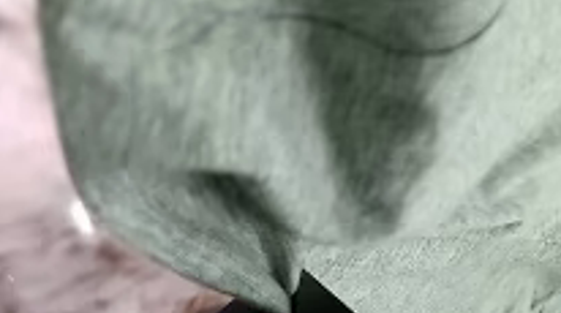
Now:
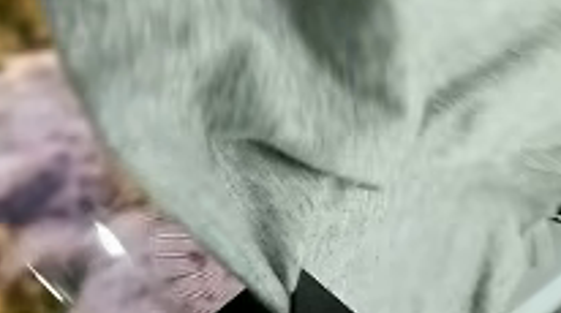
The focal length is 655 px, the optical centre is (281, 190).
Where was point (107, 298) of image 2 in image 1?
moved
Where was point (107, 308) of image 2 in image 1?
moved
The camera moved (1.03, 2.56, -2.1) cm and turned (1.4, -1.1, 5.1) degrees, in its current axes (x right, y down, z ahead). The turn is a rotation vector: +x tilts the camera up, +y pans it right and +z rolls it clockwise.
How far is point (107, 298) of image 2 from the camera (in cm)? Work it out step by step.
Match in image 1: it moved, so can't triangulate
Estimated depth ≈ 18.1 cm
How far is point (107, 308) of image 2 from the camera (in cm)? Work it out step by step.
Match in image 1: it moved, so can't triangulate
Estimated depth ≈ 18.4 cm
